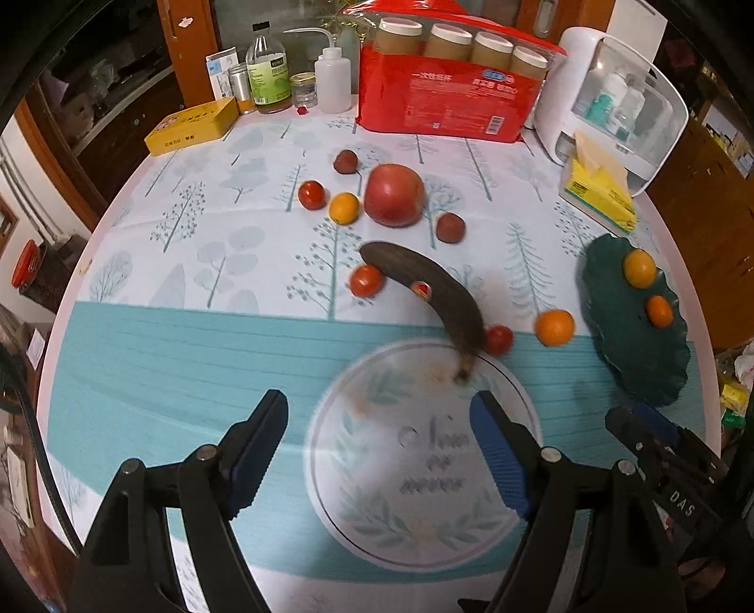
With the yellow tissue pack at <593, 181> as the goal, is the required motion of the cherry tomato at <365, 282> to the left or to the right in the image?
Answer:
right
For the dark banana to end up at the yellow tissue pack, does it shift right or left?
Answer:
right
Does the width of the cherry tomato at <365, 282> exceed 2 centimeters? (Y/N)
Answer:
Y
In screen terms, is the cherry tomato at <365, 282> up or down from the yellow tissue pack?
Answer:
down
